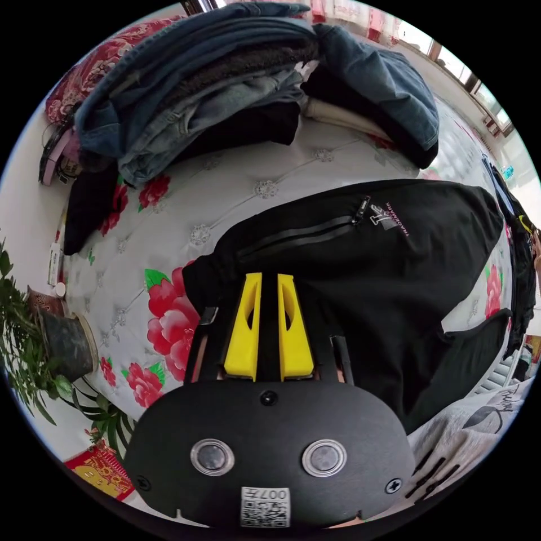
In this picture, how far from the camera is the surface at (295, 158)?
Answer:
Approx. 20.0 cm
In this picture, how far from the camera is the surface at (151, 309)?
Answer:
Approx. 19.9 cm
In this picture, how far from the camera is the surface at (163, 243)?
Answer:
Approx. 20.4 cm
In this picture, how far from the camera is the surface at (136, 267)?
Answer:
Approx. 20.6 cm
